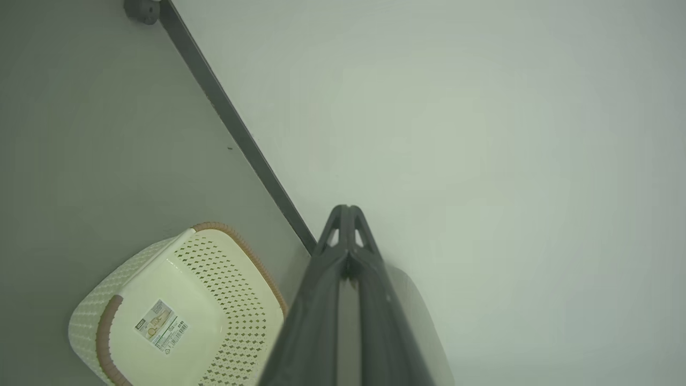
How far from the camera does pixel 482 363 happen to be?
1.06 m

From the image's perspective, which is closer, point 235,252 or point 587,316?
point 235,252

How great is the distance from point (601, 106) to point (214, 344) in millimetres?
876

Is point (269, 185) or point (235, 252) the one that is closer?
point (235, 252)

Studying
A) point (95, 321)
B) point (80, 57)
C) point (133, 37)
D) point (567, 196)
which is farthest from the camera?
point (567, 196)

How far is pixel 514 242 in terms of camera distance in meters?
0.68

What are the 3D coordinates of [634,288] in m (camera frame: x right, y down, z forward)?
(0.792, 0.228, 0.667)

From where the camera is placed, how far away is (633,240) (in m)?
0.59

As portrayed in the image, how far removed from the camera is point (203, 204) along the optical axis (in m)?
0.56

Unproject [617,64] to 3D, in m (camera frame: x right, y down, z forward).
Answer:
(0.467, -0.242, 0.415)

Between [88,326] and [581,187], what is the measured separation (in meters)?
0.87

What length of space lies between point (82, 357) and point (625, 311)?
4.104ft

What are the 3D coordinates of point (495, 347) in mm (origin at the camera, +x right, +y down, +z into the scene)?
(573, 542, 969)

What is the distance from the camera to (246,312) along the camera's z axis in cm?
53.0

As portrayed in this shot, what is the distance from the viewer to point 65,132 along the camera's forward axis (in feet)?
1.18

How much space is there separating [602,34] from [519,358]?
1089 millimetres

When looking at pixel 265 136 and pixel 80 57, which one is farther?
pixel 265 136

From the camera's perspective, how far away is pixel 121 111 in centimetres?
43.6

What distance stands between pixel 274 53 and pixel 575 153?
0.65 m

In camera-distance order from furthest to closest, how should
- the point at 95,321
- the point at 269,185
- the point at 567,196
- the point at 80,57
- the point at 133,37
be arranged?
1. the point at 269,185
2. the point at 567,196
3. the point at 133,37
4. the point at 80,57
5. the point at 95,321

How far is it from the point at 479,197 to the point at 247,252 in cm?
53.5

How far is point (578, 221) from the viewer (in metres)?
0.60

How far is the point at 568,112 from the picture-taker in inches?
18.84
